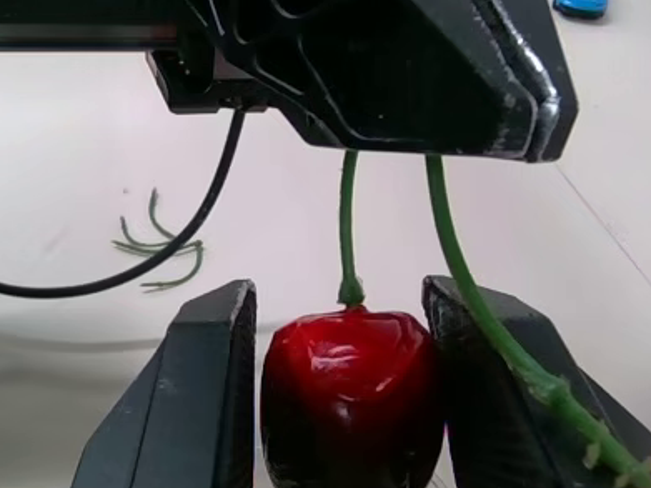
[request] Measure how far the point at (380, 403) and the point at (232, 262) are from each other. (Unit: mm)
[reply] 290mm
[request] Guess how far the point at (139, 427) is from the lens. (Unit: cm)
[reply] 6.4cm
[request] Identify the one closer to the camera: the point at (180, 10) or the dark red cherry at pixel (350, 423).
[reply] the dark red cherry at pixel (350, 423)
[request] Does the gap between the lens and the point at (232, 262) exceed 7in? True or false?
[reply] true
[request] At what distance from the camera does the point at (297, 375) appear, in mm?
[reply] 79mm
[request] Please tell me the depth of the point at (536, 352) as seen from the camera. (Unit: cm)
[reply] 7.4cm
